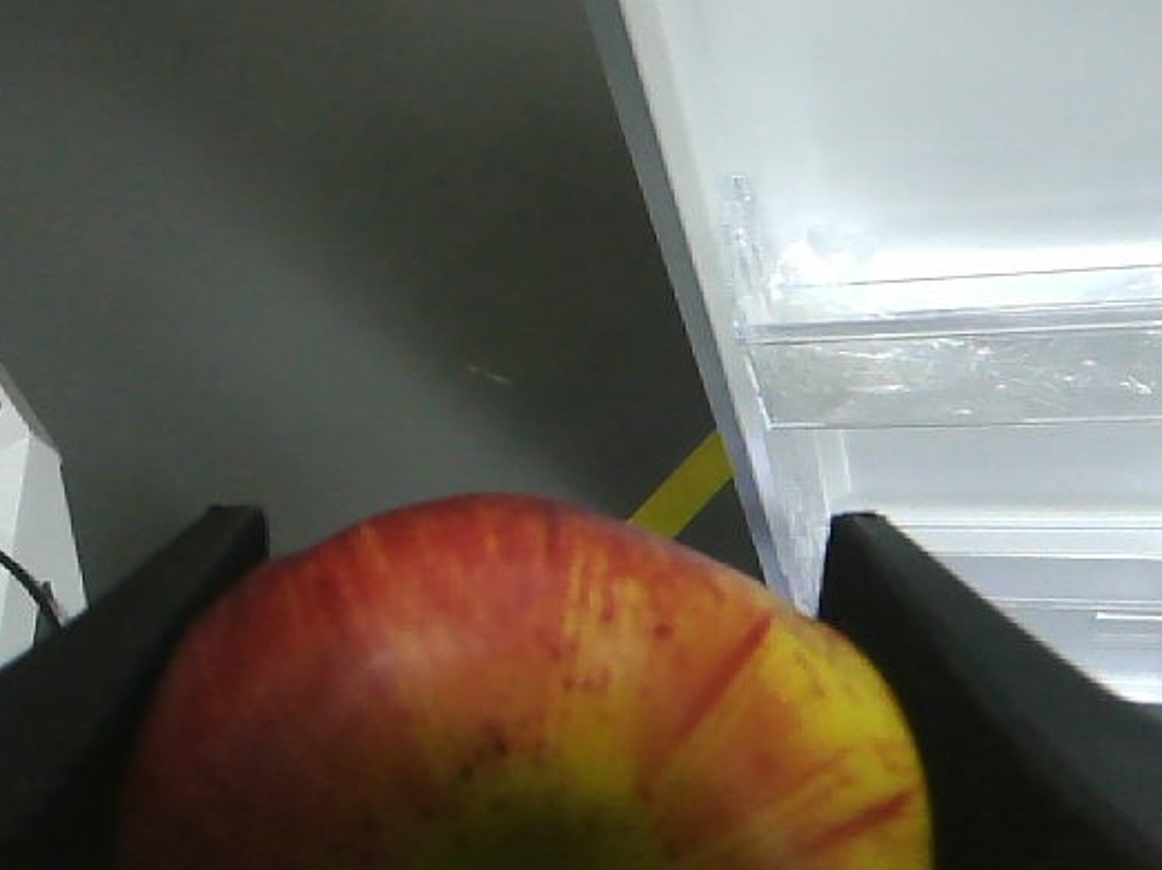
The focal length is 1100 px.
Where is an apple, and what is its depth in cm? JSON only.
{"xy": [488, 688], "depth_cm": 8.1}
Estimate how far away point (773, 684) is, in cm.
8.3
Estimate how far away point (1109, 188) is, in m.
0.43
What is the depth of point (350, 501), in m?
1.40
